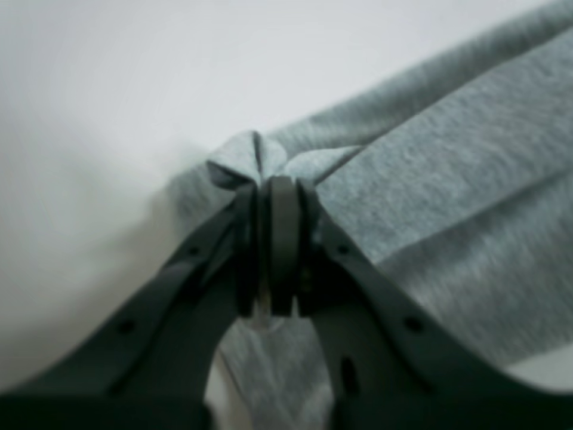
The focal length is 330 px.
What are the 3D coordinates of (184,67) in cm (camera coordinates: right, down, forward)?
(-6.8, -9.7, 21.2)

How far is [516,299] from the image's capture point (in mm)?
149

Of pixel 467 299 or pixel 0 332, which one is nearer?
pixel 467 299

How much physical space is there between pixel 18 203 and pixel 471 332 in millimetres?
297

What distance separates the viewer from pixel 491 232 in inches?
6.00

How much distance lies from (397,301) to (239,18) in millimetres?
207

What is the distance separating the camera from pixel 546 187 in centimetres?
15.1

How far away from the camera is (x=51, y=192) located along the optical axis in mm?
223

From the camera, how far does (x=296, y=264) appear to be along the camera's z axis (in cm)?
9.3

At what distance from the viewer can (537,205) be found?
151 mm

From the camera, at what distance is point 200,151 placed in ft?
0.674

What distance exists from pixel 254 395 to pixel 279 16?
0.225 metres

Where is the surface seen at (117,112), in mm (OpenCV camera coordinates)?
(-116, -70, 218)

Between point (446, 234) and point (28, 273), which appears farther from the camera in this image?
point (28, 273)

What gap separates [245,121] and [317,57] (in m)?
0.057

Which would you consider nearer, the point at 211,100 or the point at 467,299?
the point at 467,299

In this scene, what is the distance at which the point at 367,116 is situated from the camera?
0.184 meters

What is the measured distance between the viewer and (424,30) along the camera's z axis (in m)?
0.183

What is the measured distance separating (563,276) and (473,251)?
0.129 ft

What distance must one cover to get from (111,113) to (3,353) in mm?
191

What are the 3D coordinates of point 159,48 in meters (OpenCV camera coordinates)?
(-0.086, -0.113, 0.216)
